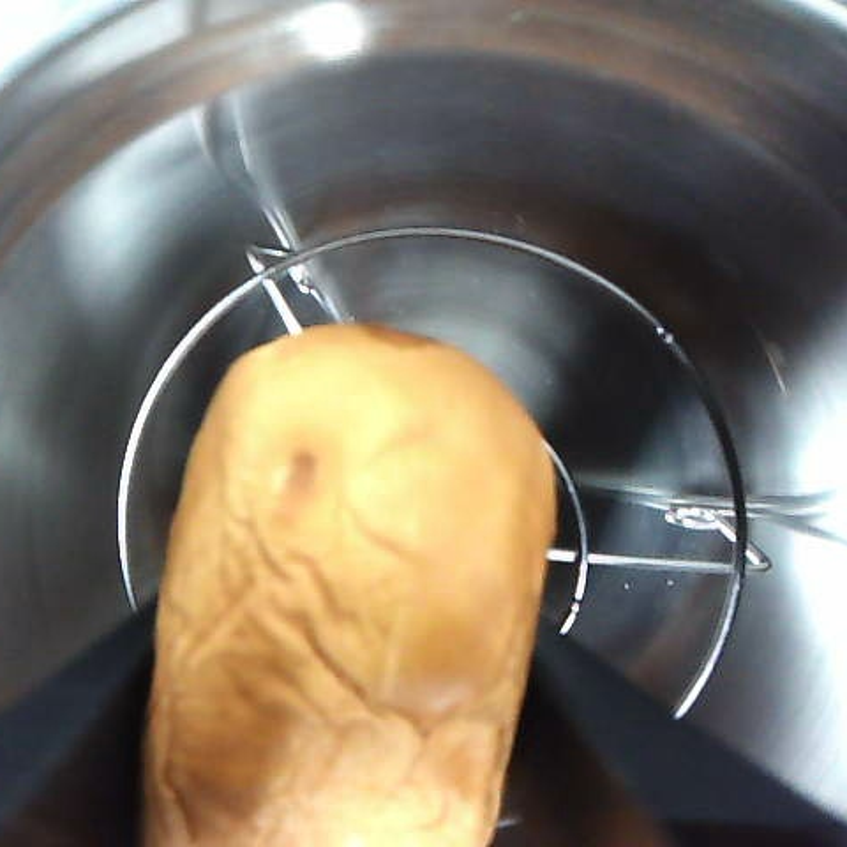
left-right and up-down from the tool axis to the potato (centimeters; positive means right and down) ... (0.1, -2.8)
